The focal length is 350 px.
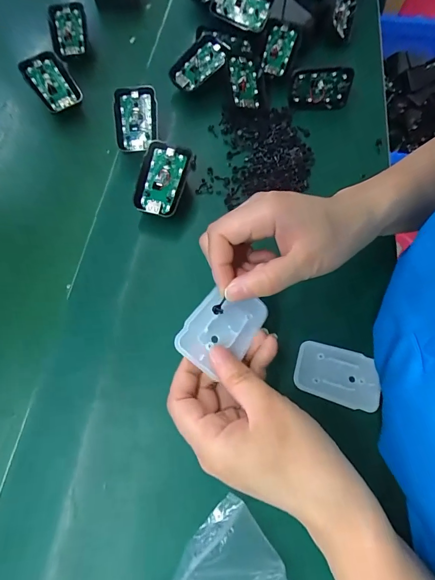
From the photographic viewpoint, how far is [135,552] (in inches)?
9.32

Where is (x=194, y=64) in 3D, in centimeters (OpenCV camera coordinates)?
(-2.6, -25.7, 39.3)

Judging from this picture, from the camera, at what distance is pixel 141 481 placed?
0.26 metres

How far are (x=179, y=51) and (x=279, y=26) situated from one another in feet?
0.58

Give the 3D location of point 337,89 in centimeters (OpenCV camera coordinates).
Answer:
(13.8, -23.1, 39.7)

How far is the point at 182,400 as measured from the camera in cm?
20.9

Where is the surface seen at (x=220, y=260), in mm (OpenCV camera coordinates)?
(2, -19, 221)

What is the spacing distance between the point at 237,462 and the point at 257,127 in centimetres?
34.4

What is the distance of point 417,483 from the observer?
0.18m

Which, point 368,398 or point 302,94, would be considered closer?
point 368,398

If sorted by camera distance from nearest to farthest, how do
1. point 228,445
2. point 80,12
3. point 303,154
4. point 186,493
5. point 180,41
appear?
point 228,445, point 186,493, point 303,154, point 80,12, point 180,41

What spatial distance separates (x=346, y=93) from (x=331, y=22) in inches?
4.40

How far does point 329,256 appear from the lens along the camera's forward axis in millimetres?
221

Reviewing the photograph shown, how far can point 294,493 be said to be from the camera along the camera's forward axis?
17.1 cm

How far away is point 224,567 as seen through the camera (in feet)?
0.73

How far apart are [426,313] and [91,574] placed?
0.27 metres

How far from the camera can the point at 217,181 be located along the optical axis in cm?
36.2

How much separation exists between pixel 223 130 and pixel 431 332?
30.6 cm

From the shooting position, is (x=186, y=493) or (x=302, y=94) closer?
(x=186, y=493)

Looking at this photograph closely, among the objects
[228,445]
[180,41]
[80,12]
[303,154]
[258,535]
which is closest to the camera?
[228,445]

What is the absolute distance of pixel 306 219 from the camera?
0.21m

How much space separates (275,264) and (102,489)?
0.665 ft
